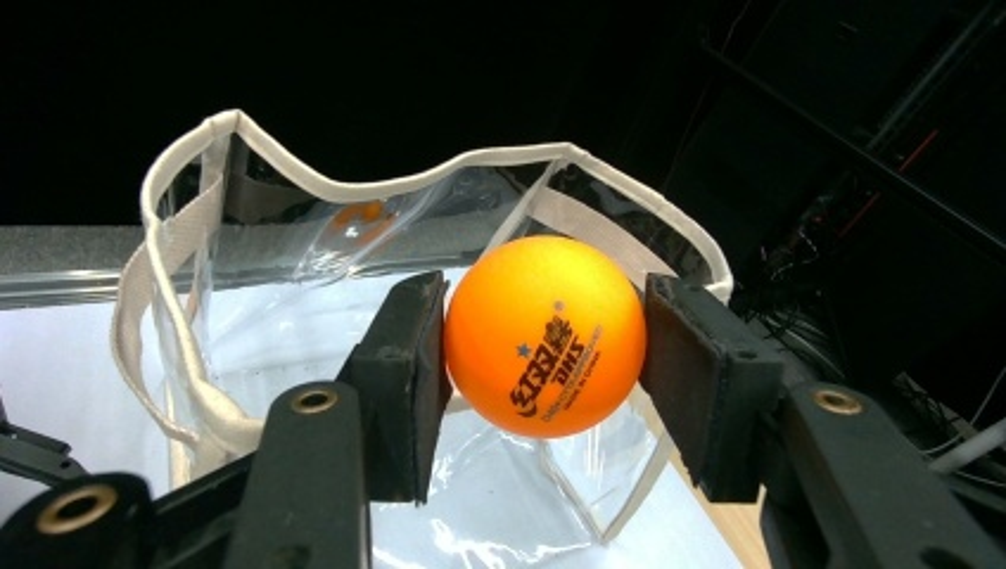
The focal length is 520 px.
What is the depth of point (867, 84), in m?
1.194
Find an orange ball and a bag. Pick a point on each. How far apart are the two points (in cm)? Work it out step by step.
Orange ball: pixel (542, 325), depth: about 8.7 cm
Bag: pixel (271, 259), depth: about 30.2 cm
Difference in the image plane: about 14.3 cm
Depth difference = 30.2 - 8.7 = 21.5 cm
Straight-line distance = sqrt(difference in the image plane^2 + depth difference^2) = sqrt(14.3^2 + 21.5^2) = 25.8 cm
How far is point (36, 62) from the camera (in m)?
0.801
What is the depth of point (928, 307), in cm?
130.5
